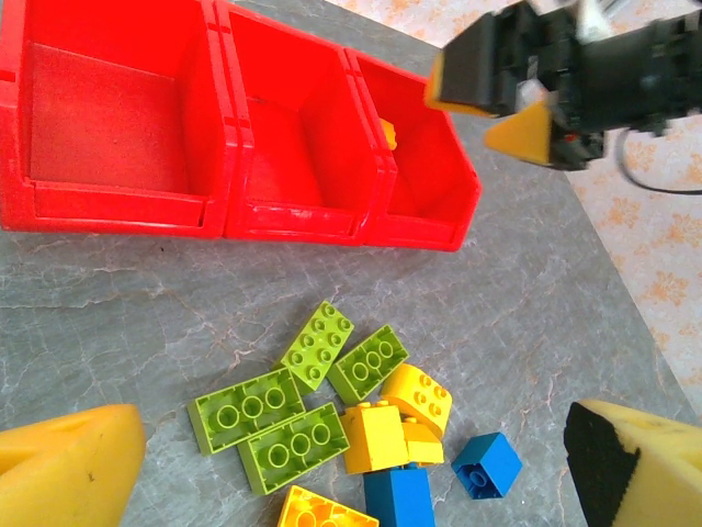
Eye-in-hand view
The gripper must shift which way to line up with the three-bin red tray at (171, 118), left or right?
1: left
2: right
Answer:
1
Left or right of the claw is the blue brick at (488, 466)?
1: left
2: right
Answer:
2
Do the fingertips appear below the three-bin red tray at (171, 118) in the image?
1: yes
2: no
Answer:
1
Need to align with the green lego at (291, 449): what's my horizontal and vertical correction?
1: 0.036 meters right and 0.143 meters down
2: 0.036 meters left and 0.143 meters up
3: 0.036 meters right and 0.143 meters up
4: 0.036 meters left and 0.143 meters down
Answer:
4
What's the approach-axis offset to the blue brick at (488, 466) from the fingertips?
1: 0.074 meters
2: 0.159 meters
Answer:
2
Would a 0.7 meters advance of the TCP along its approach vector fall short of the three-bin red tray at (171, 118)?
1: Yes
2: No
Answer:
2
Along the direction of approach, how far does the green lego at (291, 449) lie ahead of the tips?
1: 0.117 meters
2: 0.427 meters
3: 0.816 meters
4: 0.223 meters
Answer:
1
